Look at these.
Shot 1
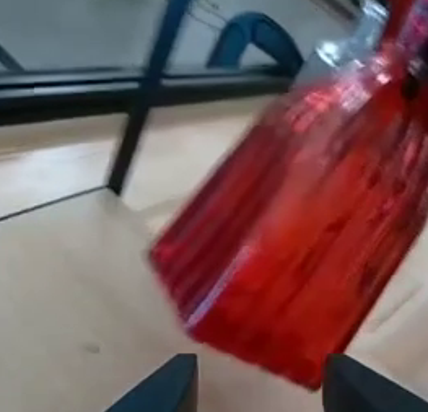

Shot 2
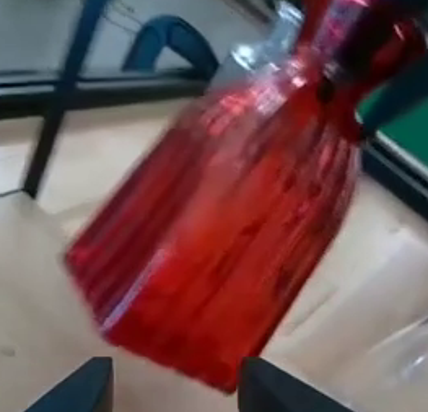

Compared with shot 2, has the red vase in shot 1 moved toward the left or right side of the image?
right
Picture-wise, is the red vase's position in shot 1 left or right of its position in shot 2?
right
